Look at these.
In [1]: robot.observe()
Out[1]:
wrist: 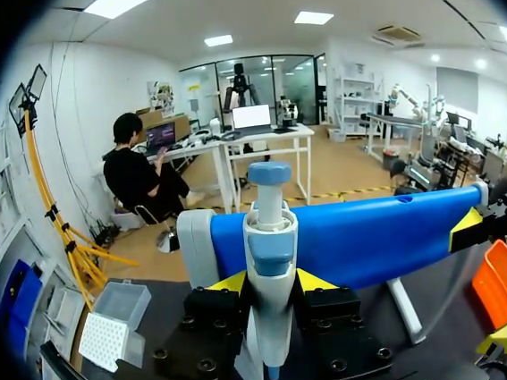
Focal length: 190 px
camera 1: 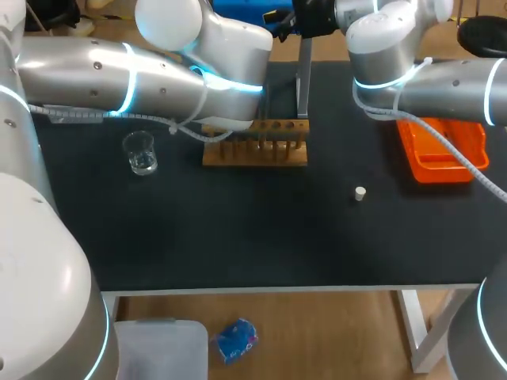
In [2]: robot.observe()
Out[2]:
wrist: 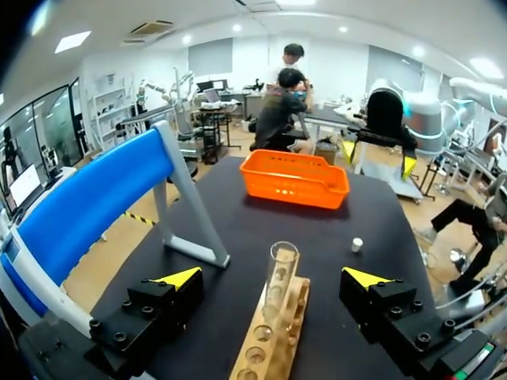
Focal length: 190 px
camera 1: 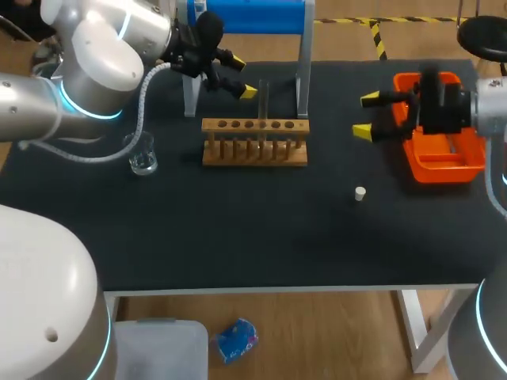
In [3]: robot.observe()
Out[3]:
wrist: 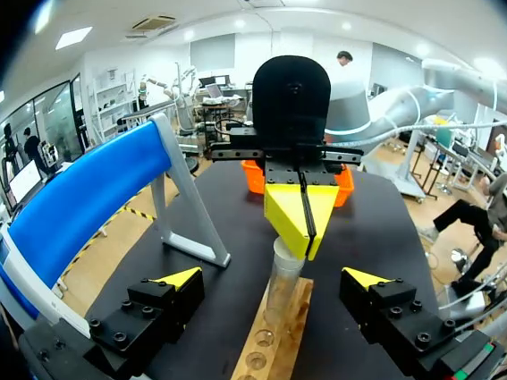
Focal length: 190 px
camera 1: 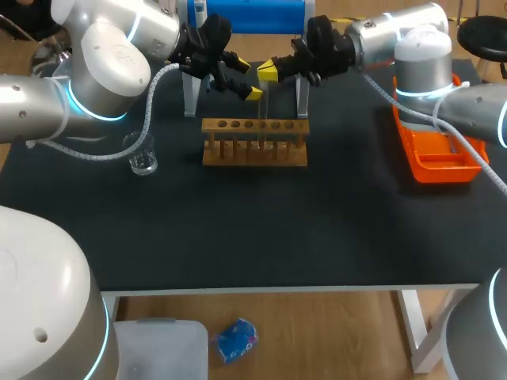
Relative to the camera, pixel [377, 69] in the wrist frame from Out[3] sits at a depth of 11 feet.
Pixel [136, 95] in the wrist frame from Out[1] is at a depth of 9 feet.
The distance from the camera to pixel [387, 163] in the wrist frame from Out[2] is 9 feet.
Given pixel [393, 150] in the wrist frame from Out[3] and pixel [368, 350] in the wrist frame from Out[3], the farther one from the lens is pixel [393, 150] in the wrist frame from Out[3].
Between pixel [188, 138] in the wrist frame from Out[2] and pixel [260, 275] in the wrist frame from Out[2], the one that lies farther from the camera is pixel [188, 138] in the wrist frame from Out[2].
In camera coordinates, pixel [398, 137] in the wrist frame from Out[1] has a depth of 13 feet.
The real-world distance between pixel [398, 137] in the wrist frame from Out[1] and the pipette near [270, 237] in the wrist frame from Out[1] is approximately 18 feet.
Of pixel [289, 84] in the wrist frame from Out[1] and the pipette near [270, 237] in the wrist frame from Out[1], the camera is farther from pixel [289, 84] in the wrist frame from Out[1].
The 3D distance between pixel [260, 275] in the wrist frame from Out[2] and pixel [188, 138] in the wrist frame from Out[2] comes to 9 feet.
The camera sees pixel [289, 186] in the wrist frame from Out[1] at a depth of 7 feet.
